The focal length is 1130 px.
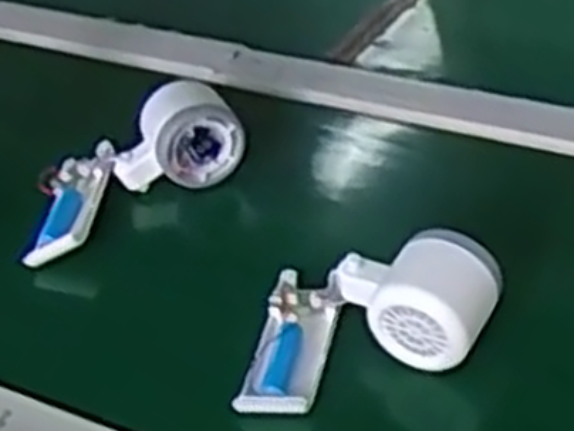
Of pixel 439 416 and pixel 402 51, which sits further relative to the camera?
pixel 402 51

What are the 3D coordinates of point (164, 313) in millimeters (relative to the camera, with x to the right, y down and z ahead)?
(-79, 64, 765)

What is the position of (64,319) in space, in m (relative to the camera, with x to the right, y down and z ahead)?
(-0.135, 0.064, 0.734)

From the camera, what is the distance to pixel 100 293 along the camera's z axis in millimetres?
741

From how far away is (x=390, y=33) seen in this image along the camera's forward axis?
0.905 m

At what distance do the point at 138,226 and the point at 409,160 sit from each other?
7.35 inches

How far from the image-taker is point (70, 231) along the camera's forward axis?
2.440 ft

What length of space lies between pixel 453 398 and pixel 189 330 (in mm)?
218

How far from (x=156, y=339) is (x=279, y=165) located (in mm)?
143

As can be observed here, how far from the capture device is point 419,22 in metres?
0.913

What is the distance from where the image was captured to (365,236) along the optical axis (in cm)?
76.9

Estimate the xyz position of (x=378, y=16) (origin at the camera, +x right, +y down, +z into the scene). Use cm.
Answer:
(7.4, -16.2, 91.6)

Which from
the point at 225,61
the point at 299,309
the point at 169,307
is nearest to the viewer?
the point at 299,309

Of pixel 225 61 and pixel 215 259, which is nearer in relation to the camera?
pixel 215 259

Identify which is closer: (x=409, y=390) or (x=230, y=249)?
(x=409, y=390)

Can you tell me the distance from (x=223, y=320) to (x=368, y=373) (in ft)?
0.572

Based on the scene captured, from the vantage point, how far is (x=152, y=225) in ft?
2.561

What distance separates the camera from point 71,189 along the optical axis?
766 mm

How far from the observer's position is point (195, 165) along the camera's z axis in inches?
30.38

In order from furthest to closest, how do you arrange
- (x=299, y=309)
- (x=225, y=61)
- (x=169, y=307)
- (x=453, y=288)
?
1. (x=225, y=61)
2. (x=169, y=307)
3. (x=299, y=309)
4. (x=453, y=288)

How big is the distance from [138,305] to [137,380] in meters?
0.050

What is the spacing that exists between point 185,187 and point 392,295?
23.9cm

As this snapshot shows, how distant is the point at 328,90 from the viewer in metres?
0.814
